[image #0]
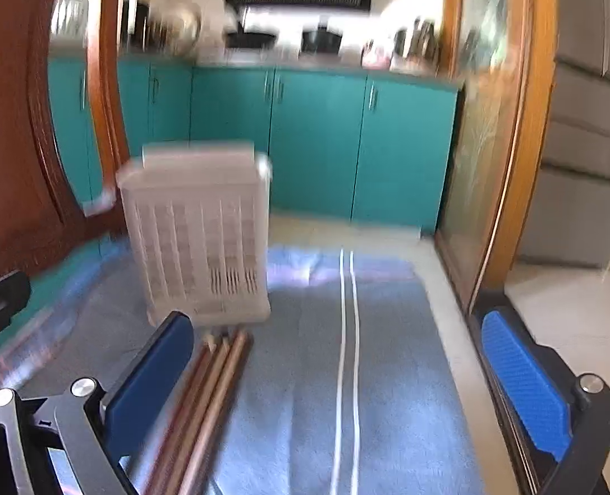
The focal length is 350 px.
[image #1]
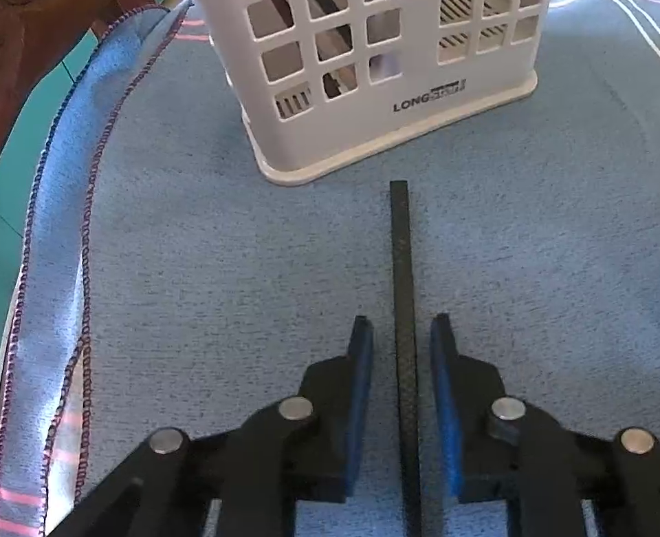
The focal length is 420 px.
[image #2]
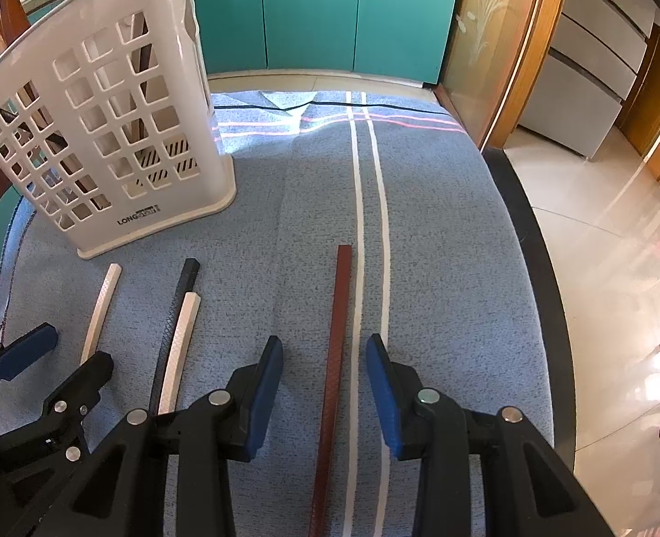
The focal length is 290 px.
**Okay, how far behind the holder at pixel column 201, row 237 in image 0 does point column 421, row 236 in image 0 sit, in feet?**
Approximately 4.4 feet.

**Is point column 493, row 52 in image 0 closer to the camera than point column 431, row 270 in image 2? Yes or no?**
No.

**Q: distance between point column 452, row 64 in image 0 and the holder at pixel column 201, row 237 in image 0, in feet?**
Approximately 5.7 feet.

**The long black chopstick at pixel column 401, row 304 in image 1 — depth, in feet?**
Approximately 0.4 feet.

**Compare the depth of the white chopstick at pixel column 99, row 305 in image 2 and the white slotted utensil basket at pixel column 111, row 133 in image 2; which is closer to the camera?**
The white slotted utensil basket.

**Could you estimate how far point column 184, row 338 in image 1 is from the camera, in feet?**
Approximately 0.4 feet.

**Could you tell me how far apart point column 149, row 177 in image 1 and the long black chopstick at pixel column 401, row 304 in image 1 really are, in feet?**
Approximately 0.4 feet.

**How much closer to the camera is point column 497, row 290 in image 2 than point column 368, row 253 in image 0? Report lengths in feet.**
4.5 feet.

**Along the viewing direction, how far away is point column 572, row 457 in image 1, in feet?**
Approximately 0.2 feet.

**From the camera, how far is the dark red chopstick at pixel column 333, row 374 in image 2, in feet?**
Approximately 0.4 feet.

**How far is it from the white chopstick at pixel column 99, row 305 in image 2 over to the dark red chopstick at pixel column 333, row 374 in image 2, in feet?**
Approximately 0.5 feet.

